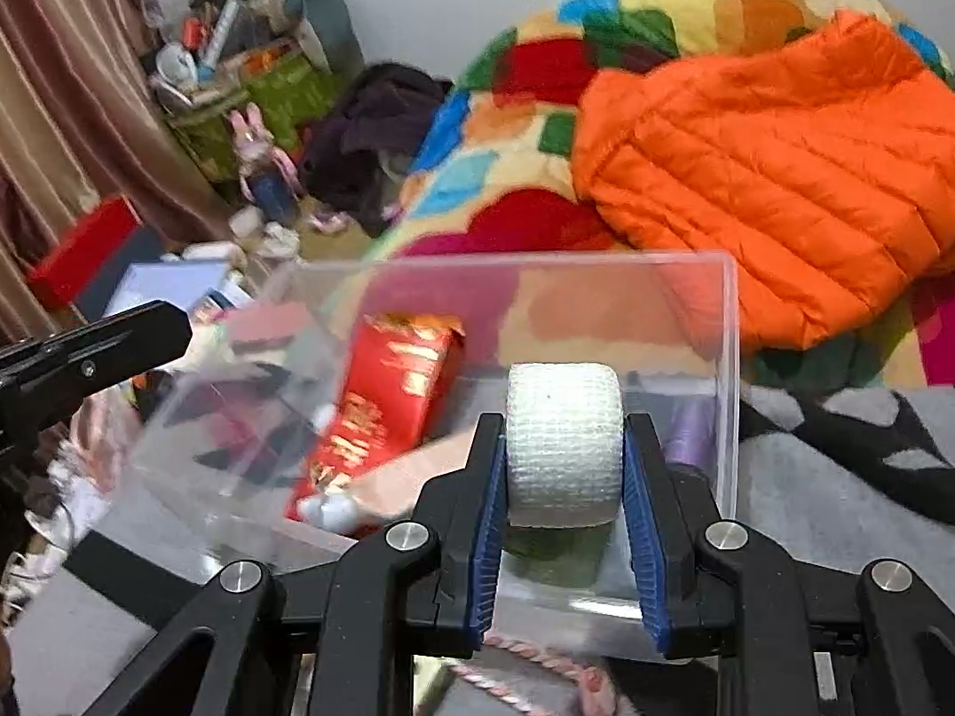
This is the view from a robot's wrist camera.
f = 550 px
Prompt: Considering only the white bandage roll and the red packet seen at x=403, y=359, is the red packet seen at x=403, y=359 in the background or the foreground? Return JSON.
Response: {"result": "the background"}

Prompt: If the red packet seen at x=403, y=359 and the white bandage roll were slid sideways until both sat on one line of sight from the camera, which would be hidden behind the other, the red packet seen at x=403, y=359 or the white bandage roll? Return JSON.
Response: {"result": "the red packet"}

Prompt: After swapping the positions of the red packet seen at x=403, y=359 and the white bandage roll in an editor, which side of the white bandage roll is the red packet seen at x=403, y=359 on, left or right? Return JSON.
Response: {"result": "right"}

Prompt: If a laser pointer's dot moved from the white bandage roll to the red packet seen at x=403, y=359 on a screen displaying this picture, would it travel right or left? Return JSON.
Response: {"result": "left"}

